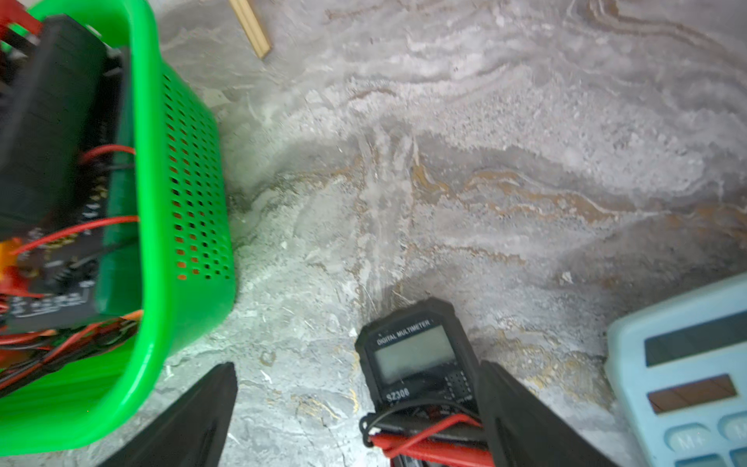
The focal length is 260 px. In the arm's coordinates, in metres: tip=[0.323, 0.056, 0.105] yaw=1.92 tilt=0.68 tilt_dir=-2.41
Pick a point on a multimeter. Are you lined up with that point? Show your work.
Multimeter: at (416, 359)
Going straight down, the gripper lands at: (392, 337)
Gap right in the picture ≈ 0.014 m
Gap up in the picture ≈ -0.011 m
Picture right, in the arm's axes = (cos(yaw), sin(yaw)) = (cos(1.92), sin(1.92)) = (-0.342, 0.940)
Picture up, in the arm's axes = (-sin(yaw), cos(yaw)) = (-0.940, -0.342)
Move = gap right * picture right + gap up * picture up = 0.014 * (-0.342, 0.940) + (-0.011) * (-0.940, -0.342) = (0.006, 0.017) m
Goal = tip + move = (0.323, 0.056) + (0.006, 0.017) = (0.329, 0.073) m
Length of the move = sqrt(0.006^2 + 0.017^2) = 0.018 m
Lined up (within 0.02 m)? 0.018 < 0.02, so yes
